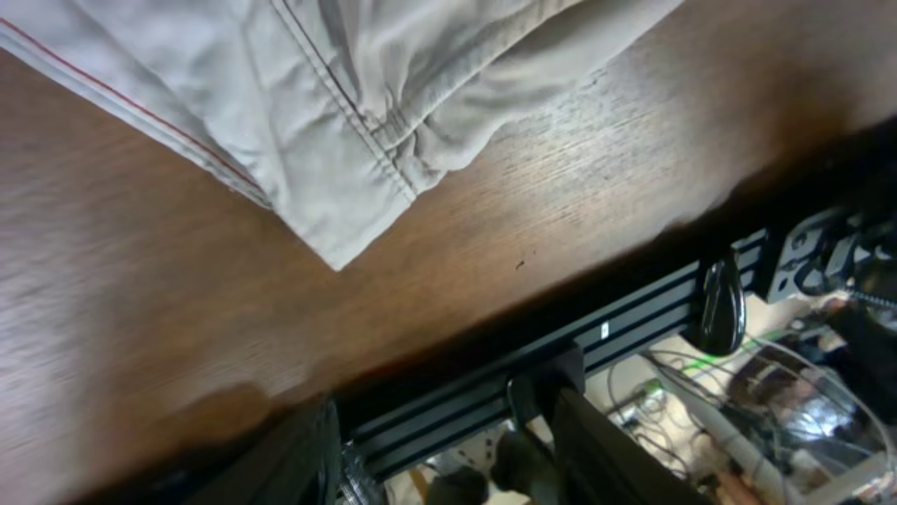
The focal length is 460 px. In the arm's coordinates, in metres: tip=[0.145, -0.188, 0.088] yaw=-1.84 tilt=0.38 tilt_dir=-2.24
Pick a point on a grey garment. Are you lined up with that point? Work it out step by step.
Grey garment: pixel (334, 98)
Where the gripper would land: (368, 228)
Gap right in the picture ~ -0.004 m
Gap up in the picture ~ 0.042 m
Picture right, in the arm's axes = (cos(yaw), sin(yaw)) = (cos(-1.84), sin(-1.84)) = (-0.266, -0.964)
Picture up, in the arm's axes = (-sin(yaw), cos(yaw)) = (0.964, -0.266)
Move = gap right * picture right + gap up * picture up = -0.004 * (-0.266, -0.964) + 0.042 * (0.964, -0.266) = (0.042, -0.007) m
Target = tip + move = (0.145, -0.188) + (0.042, -0.007) = (0.187, -0.195) m
Distance to move = sqrt(0.042**2 + (-0.007)**2) = 0.043 m
Lined up (within 0.02 m)? 0.043 >= 0.02, so no
